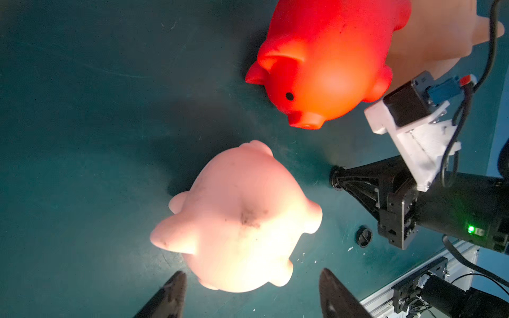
After a horizontal flip of the picture, would the red pig at (325, 63) sit further to the right or left than the tipped peach pig at (242, 220)?
left
If this photo were turned upside down, which would then appear lower in it: the red pig at (325, 63) or the tipped peach pig at (242, 220)?
the red pig
Drawing a vertical divider line midway between the red pig at (325, 63) and the tipped peach pig at (242, 220), which side of it is the red pig at (325, 63) on, left or right?
right
If the items were listed from top to bottom as they appear in the image, would the tipped peach pig at (242, 220) come after the red pig at (325, 63)?
yes
